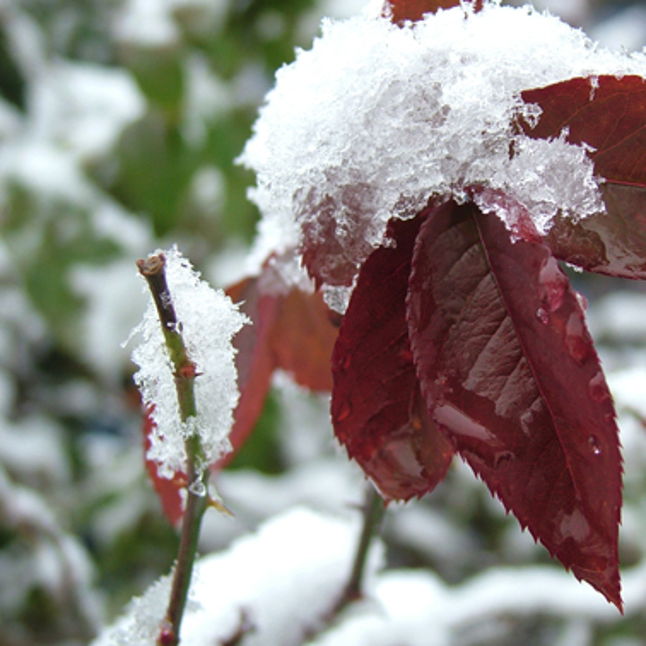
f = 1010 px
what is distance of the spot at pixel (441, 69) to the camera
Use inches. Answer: I'd estimate 4.7 inches.
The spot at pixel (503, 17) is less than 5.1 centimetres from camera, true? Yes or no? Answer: no
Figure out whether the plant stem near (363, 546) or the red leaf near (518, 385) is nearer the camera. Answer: The red leaf is closest.
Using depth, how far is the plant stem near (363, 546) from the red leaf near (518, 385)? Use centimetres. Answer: 5.5 centimetres
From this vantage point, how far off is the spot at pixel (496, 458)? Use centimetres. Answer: Maybe 11.1 centimetres.
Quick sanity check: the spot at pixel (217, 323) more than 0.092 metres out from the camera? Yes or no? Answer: yes
